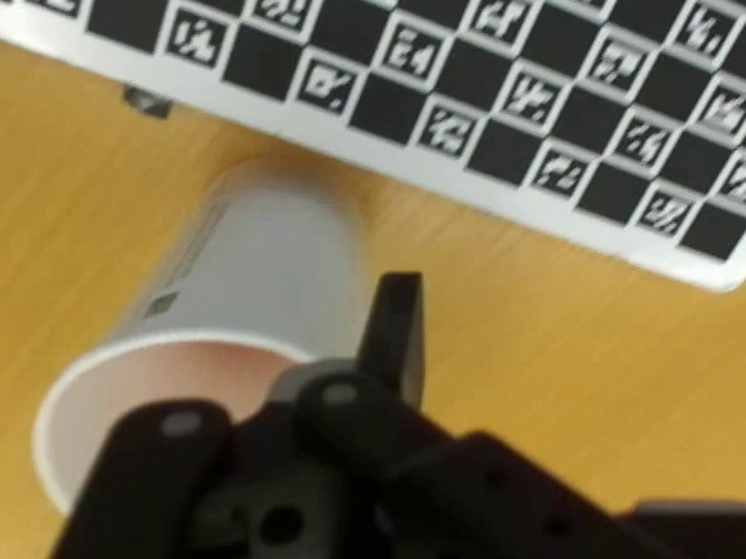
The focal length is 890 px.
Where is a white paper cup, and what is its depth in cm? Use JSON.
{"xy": [247, 309], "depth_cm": 21.6}
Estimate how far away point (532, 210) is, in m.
0.30
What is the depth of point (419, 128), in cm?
28.0
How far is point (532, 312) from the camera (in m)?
0.35
